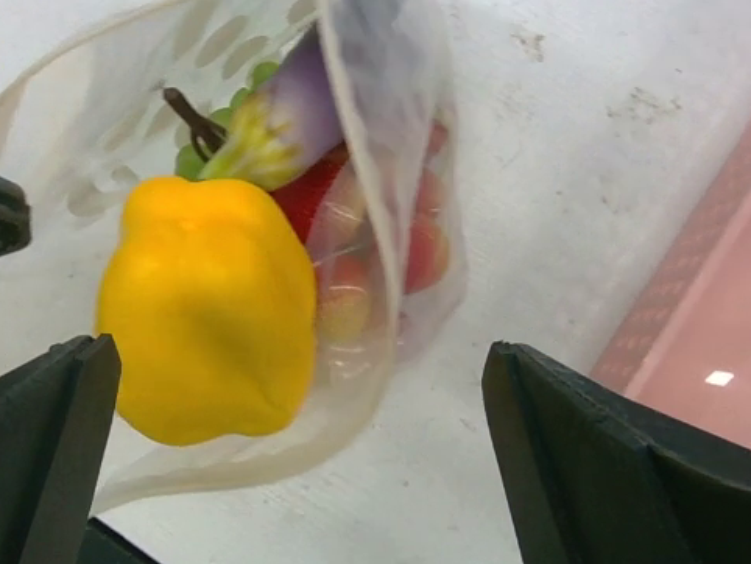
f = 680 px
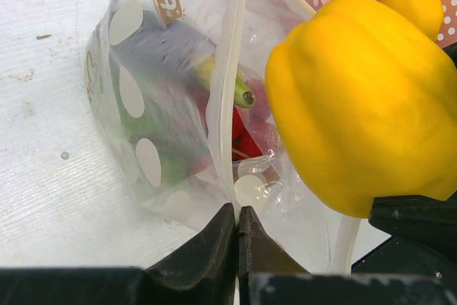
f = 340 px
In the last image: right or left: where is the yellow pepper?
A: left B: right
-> B
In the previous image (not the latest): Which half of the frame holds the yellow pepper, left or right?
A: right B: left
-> B
